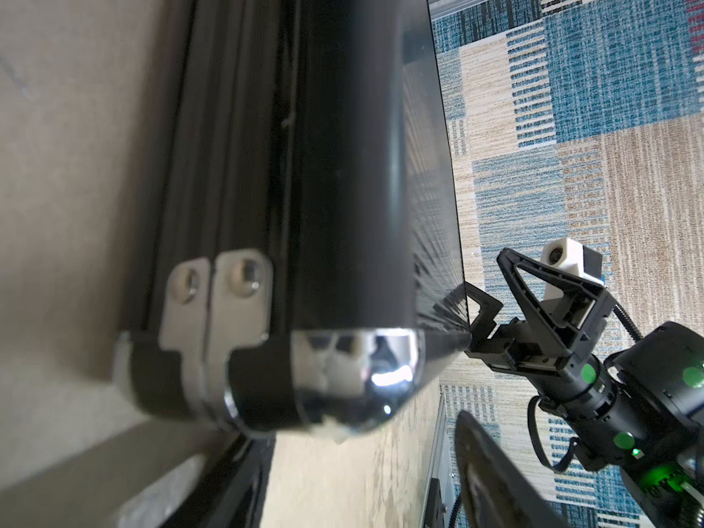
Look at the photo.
distant one of the surface at 702,480, the surface at 621,42: surface at 621,42
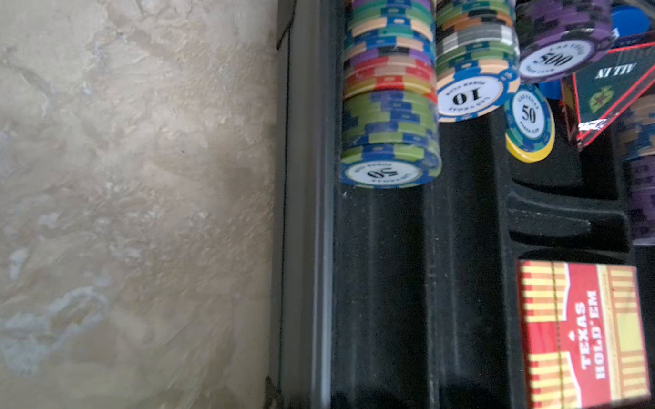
distant one of the surface at 9,268, the surface at 477,39: surface at 477,39
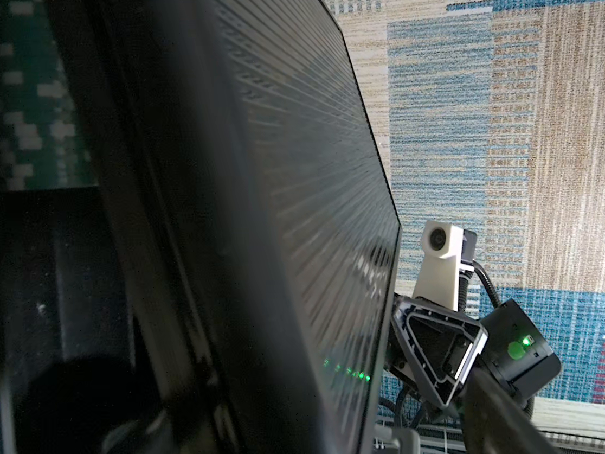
distant one of the surface at 465,249, the surface at 410,62: surface at 410,62
